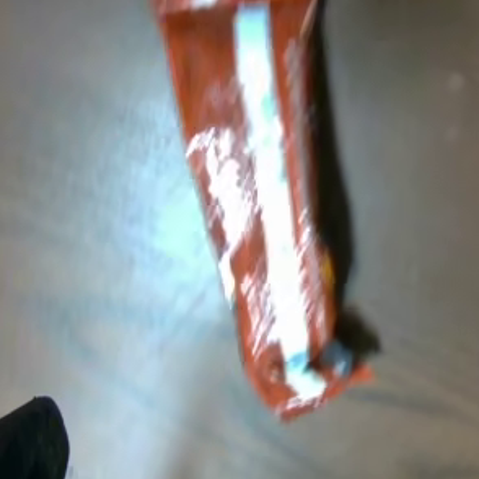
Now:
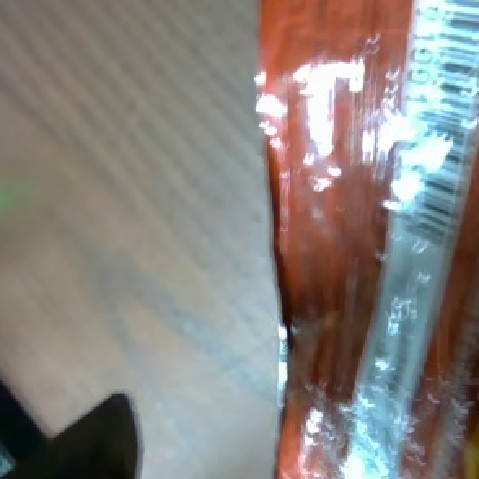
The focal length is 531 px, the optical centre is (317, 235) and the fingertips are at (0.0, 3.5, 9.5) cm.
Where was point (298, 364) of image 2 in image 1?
[235, 273]
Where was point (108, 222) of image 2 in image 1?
[61, 272]
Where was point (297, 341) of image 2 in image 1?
[229, 261]
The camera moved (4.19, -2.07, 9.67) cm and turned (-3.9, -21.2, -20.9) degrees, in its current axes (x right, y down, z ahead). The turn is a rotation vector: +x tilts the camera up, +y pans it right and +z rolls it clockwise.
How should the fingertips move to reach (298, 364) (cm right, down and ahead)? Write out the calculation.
In image 1: (235, 273)
Lens distortion: small
With the camera's turn undone = (235, 273) rotated by (3.9, 21.2, 20.9) degrees = (428, 241)
Shift in x = 428 − 298 = 130 px
Pixels from centre = 428 − 317 = 111 px
Depth = (focal length × move right − pixels from centre × move ahead) ÷ shift = (531 × 4.19 − 111 × 9.67) ÷ 130 = (2224.89 − 1073.37) ÷ 130 = 1151.52 ÷ 130 = 8.9 cm
Right of the camera = (x − centre x) × depth ÷ focal length = (298 − 317) × 8.9 ÷ 531 = -0.3 cm
Down from the camera = (y − centre y) × depth ÷ focal length = (364 − 235) × 8.9 ÷ 531 = 2.2 cm
Offset = (right, down, depth) − fingertips = (-0.3, 2.2, 8.9) − (0.0, 3.5, 9.5) = (-0.3, -1.3, -0.6) cm
Would closing now pinch that exact spot? maybe
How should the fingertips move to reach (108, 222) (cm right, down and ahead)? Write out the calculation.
In image 1: (61, 272)
Lens distortion: small
With the camera's turn undone = (61, 272) rotated by (3.9, 21.2, 20.9) degrees = (280, 183)
Shift in x = 280 − 108 = 172 px
Pixels from centre = 280 − 317 = -37 px
Depth = (focal length × move right − pixels from centre × move ahead) ÷ shift = (531 × 4.19 − (-37) × 9.67) ÷ 172 = (2224.89 − (-357.79)) ÷ 172 = 2582.68 ÷ 172 = 15.0 cm
Right of the camera = (x − centre x) × depth ÷ focal length = (108 − 317) × 15.0 ÷ 531 = -5.9 cm
Down from the camera = (y − centre y) × depth ÷ focal length = (222 − 235) × 15.0 ÷ 531 = -0.4 cm
Offset = (right, down, depth) − fingertips = (-5.9, -0.4, 15.0) − (0.0, 3.5, 9.5) = (-5.9, -3.9, 5.5) cm
Would closing now pinch that exact spot? no
